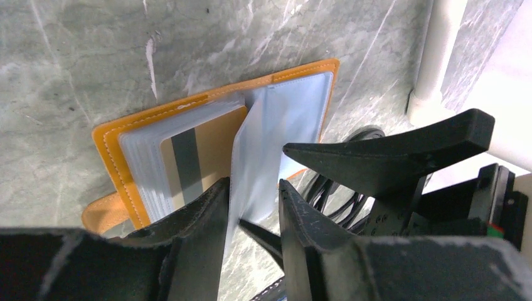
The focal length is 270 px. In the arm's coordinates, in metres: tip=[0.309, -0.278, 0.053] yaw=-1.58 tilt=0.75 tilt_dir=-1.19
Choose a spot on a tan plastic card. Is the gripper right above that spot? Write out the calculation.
Tan plastic card: at (214, 144)
Where the gripper would land: (236, 169)
Gap right in the image ≈ -0.009 m
Gap up in the image ≈ 0.019 m
Image right, in the arm's axes = (cos(yaw), sin(yaw)) = (cos(-1.58), sin(-1.58)) = (-0.009, -1.000)
Image up, in the arm's axes = (-sin(yaw), cos(yaw)) = (1.000, -0.009)
Move = gap right × image right + gap up × image up = -0.009 × (-0.009, -1.000) + 0.019 × (1.000, -0.009) = (0.019, 0.009) m
Goal = tip + move = (0.309, -0.278) + (0.019, 0.009) = (0.328, -0.269) m
Length of the move = √(0.019² + 0.009²) = 0.021 m
Lined up (within 0.02 m)? 0.021 ≥ 0.02, so no
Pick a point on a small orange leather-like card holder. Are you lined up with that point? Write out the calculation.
Small orange leather-like card holder: at (108, 140)
Where the gripper would land: (236, 169)
Gap right in the image ≈ -0.055 m
Gap up in the image ≈ 0.033 m
Image right, in the arm's axes = (cos(yaw), sin(yaw)) = (cos(-1.58), sin(-1.58)) = (-0.009, -1.000)
Image up, in the arm's axes = (-sin(yaw), cos(yaw)) = (1.000, -0.009)
Move = gap right × image right + gap up × image up = -0.055 × (-0.009, -1.000) + 0.033 × (1.000, -0.009) = (0.033, 0.055) m
Goal = tip + move = (0.309, -0.278) + (0.033, 0.055) = (0.342, -0.223) m
Length of the move = √(0.033² + 0.055²) = 0.064 m
Lined up (within 0.02 m)? 0.064 ≥ 0.02, so no
